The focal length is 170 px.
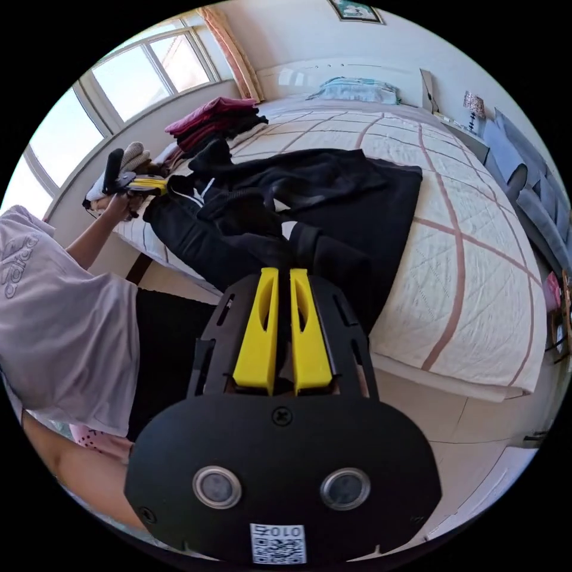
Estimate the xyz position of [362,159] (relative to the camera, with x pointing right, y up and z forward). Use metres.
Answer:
(0.127, 0.222, 0.210)

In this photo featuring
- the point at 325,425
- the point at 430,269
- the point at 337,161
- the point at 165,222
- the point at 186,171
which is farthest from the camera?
the point at 186,171

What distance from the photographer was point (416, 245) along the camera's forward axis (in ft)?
0.514

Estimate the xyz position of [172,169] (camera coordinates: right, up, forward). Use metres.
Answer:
(-0.559, 0.599, 0.565)

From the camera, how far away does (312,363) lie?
66 mm

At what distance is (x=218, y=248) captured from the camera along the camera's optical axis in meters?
0.238

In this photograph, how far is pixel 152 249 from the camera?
40.1 centimetres

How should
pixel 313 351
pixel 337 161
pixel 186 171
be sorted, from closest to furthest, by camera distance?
pixel 313 351 < pixel 337 161 < pixel 186 171

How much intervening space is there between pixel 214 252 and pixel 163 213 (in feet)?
0.753

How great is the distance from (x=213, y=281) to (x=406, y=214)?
30.1 cm

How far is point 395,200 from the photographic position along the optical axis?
0.599 feet

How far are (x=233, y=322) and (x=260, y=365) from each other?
27 mm

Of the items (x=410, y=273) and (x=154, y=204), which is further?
(x=154, y=204)

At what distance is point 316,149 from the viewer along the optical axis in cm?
23.4

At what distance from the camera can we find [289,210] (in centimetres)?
22.4

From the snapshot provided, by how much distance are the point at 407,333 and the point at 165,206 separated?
516 millimetres

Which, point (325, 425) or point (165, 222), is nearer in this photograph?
point (325, 425)

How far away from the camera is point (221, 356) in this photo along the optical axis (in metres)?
0.066

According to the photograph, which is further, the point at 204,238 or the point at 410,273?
the point at 204,238

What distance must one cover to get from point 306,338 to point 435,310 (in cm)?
16.1

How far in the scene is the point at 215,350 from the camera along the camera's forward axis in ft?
0.223

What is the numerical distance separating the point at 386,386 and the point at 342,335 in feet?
2.445

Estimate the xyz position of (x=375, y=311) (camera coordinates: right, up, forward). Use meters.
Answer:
(0.092, -0.020, 0.157)
